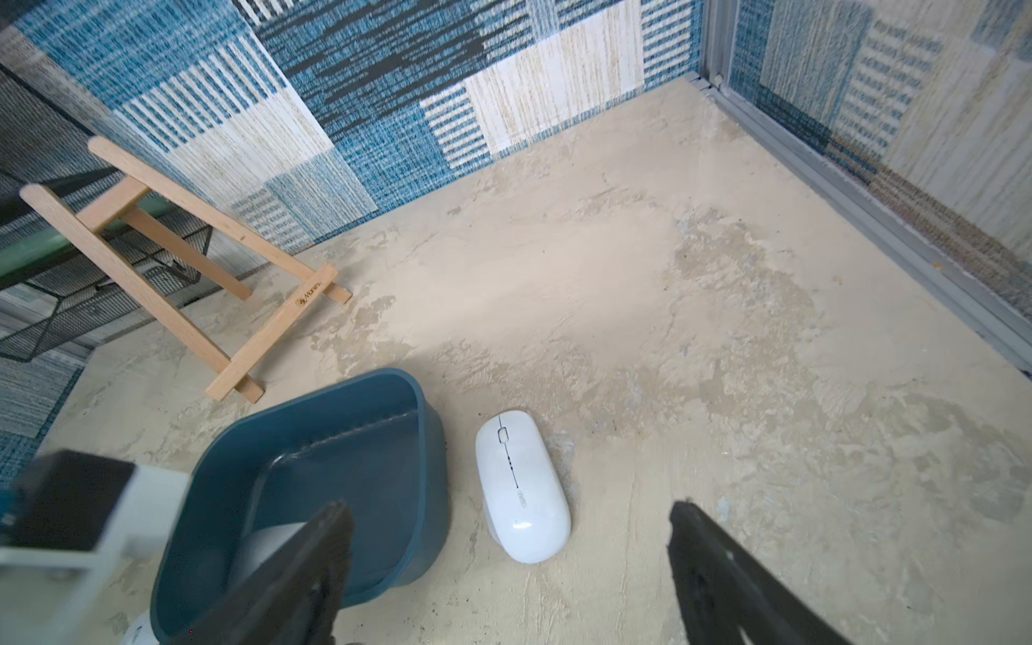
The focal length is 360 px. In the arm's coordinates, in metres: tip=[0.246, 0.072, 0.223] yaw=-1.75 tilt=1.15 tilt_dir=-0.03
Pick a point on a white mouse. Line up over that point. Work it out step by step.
White mouse: at (524, 500)
Spot straight below the gripper: (610, 588)
Error right in the image ≈ -0.051 m
Error up in the image ≈ 0.048 m
Image right, in the arm's axes = (cos(yaw), sin(yaw)) = (cos(-1.75), sin(-1.75)) = (-0.178, -0.984)
Image up, in the arm's axes = (-sin(yaw), cos(yaw)) = (0.984, -0.178)
Move = error right * image right + error up * image up = -0.051 * (-0.178, -0.984) + 0.048 * (0.984, -0.178) = (0.056, 0.042) m
Goal = tip + move = (0.246, 0.072) + (0.056, 0.042) = (0.302, 0.114) m
Distance to move = sqrt(0.056^2 + 0.042^2) = 0.070 m
Already lined up (within 0.02 m)? 0.070 >= 0.02, so no
